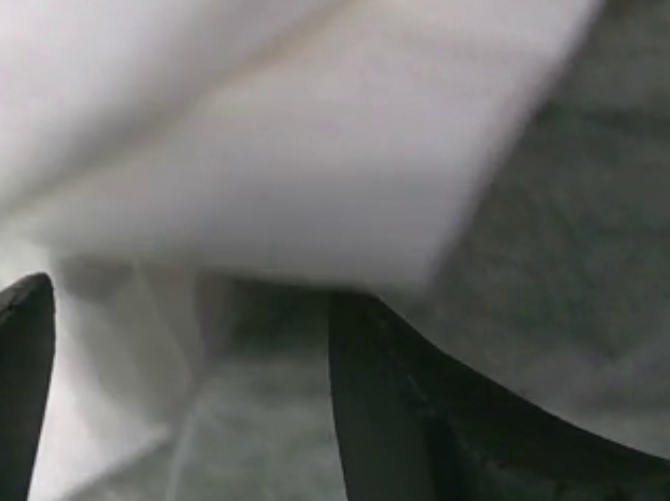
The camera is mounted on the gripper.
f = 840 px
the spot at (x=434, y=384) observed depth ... 9.8 centimetres.
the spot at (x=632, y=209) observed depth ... 14.8 centimetres.
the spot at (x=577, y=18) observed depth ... 13.6 centimetres.
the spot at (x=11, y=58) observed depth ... 13.9 centimetres.
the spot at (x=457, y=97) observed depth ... 14.1 centimetres.
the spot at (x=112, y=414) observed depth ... 16.6 centimetres.
